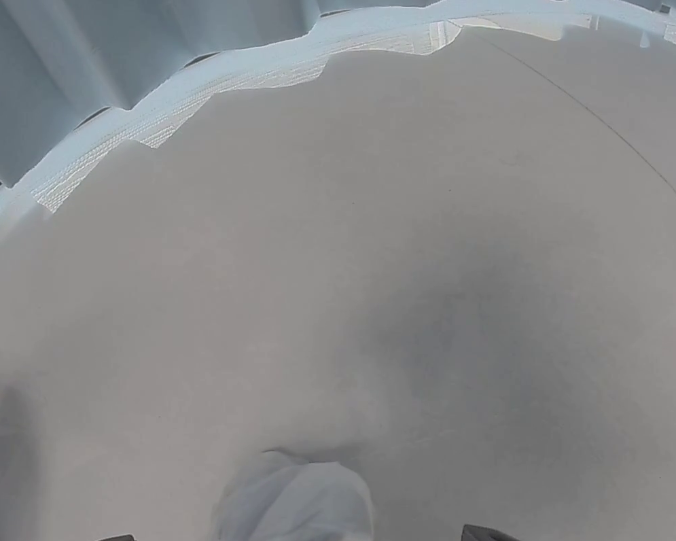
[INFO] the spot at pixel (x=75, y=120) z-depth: 45.6 centimeters
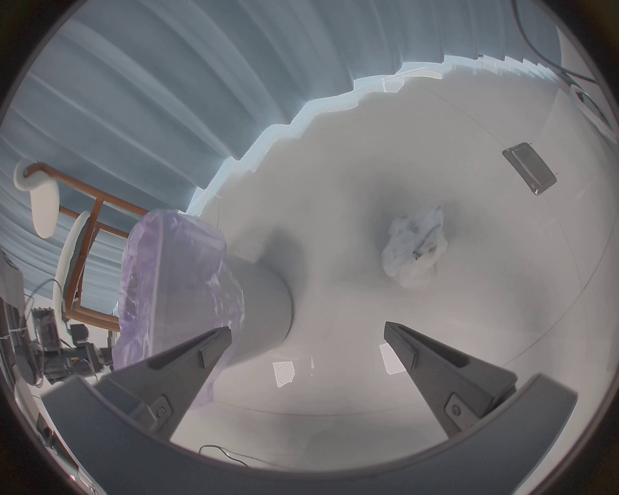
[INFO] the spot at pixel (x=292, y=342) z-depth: 28.5 centimeters
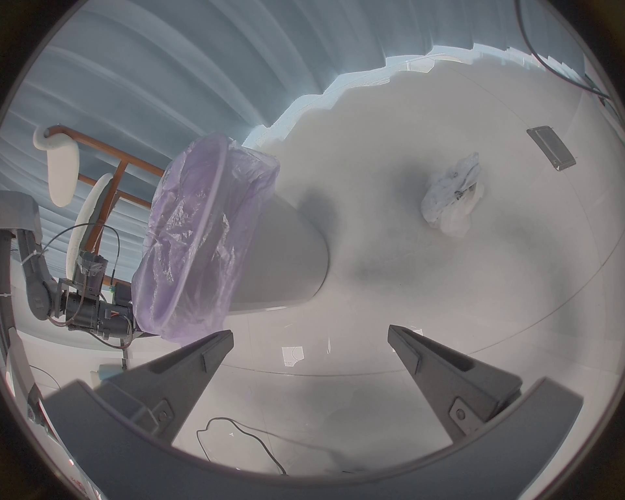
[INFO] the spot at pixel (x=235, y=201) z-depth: 11.1 centimeters
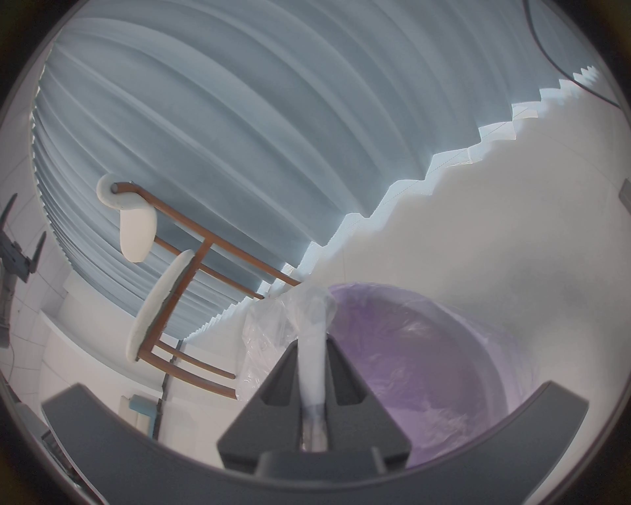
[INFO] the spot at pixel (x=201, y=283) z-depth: 93.1 centimeters
